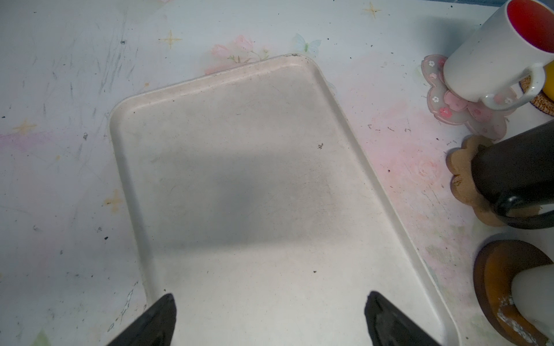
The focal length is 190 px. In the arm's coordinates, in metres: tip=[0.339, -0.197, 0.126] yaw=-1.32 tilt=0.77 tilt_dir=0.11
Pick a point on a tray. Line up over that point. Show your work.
Tray: at (270, 233)
Where the gripper would land: (255, 269)
Offset right in the image: about 0.015 m
Offset up in the image: about 0.034 m
Image right, in the arm's axes = (cos(yaw), sin(yaw)) = (cos(-1.32), sin(-1.32)) = (0.248, -0.969)
Image up, in the arm's axes = (-sin(yaw), cos(yaw)) = (0.969, 0.248)
Move = offset right * image right + offset up * image up = 0.015 * (0.248, -0.969) + 0.034 * (0.969, 0.248) = (0.037, -0.006) m
Goal = tip + move = (0.339, -0.197) + (0.037, -0.006) = (0.376, -0.203) m
Length of the move = sqrt(0.037^2 + (-0.006)^2) = 0.037 m
Lined up before the move (within 0.02 m)? 0.037 >= 0.02, so no
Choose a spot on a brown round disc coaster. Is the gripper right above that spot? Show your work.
Brown round disc coaster: at (493, 296)
Where the gripper would land: (255, 269)
Offset right in the image: about 0.261 m
Offset up in the image: about -0.028 m
Image right, in the arm's axes = (cos(yaw), sin(yaw)) = (cos(-1.32), sin(-1.32)) = (0.248, -0.969)
Image up, in the arm's axes = (-sin(yaw), cos(yaw)) = (0.969, 0.248)
Move = offset right * image right + offset up * image up = 0.261 * (0.248, -0.969) + (-0.028) * (0.969, 0.248) = (0.038, -0.260) m
Goal = tip + move = (0.339, -0.197) + (0.038, -0.260) = (0.377, -0.457) m
Length of the move = sqrt(0.038^2 + (-0.260)^2) = 0.263 m
Lined up (within 0.02 m)? 0.263 >= 0.02, so no
